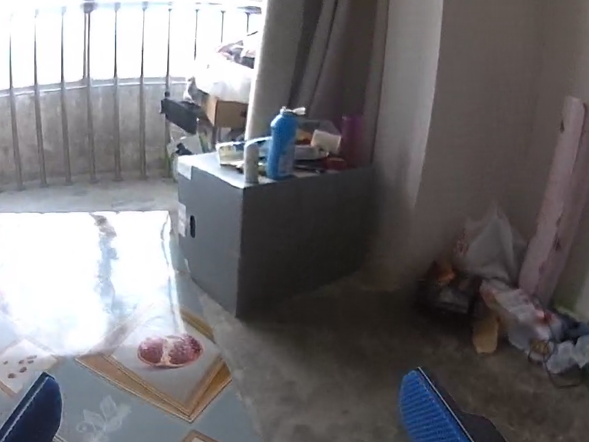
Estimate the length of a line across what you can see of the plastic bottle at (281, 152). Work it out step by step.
Physical size ≈ 19.0 cm
Endpoints: (278, 179), (286, 109)
Size in the image = √((286 - 278)² + (179 - 109)²) = 70 px
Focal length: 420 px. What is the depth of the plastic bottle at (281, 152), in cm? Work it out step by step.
Depth = focal length · physical size / size in the image = 420 · 19.0 / 70 = 114.0 cm
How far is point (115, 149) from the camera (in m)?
2.325
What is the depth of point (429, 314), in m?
1.278
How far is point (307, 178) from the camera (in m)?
1.163
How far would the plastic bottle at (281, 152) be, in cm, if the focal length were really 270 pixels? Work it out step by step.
Depth = focal length · physical size / size in the image = 270 · 19.0 / 70 = 73.3 cm
